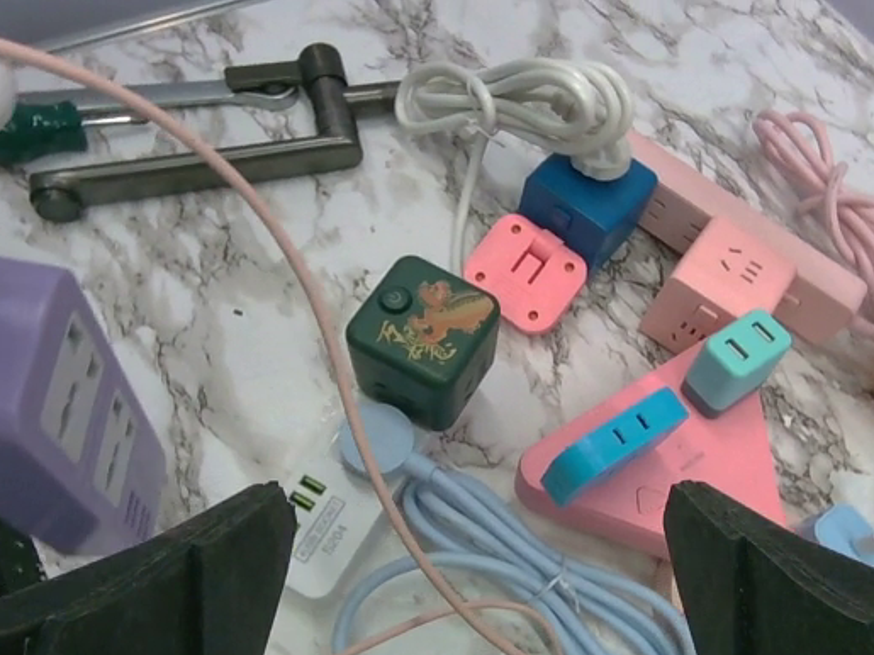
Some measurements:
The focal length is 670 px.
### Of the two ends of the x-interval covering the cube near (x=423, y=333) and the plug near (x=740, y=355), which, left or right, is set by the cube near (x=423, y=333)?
left

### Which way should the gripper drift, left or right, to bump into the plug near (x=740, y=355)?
right

